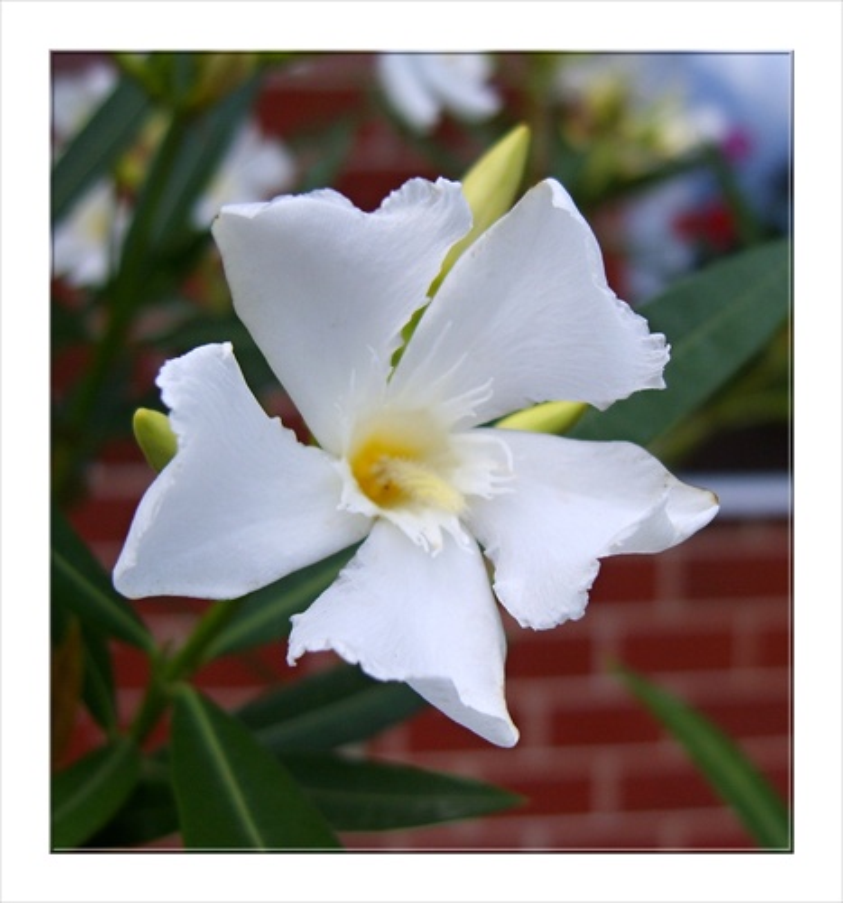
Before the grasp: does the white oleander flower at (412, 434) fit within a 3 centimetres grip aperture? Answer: no
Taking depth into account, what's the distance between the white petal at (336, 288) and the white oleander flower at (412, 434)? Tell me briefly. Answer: Somewhere around 1.6 centimetres.
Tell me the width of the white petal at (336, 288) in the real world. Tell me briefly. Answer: Probably around 2.0 centimetres.
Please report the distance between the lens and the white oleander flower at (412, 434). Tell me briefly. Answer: 16.1 centimetres.
